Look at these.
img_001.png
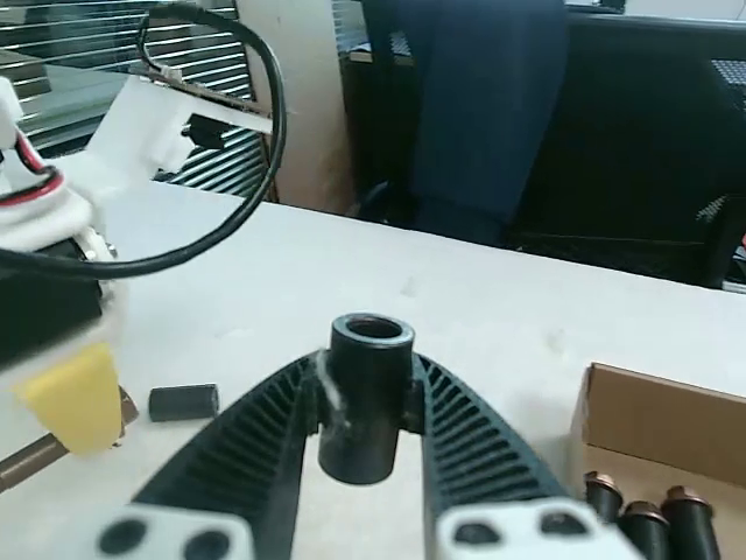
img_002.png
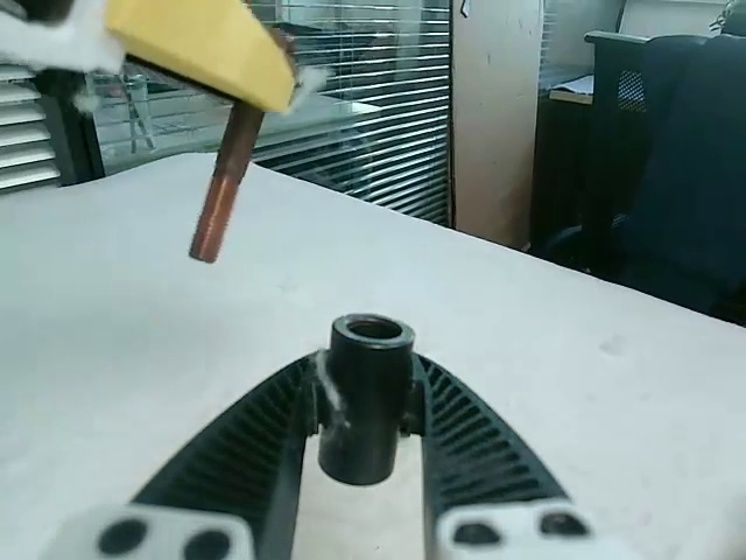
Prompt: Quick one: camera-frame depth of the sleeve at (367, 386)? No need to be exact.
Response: about 12 centimetres

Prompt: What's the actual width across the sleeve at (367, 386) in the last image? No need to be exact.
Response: about 2 centimetres

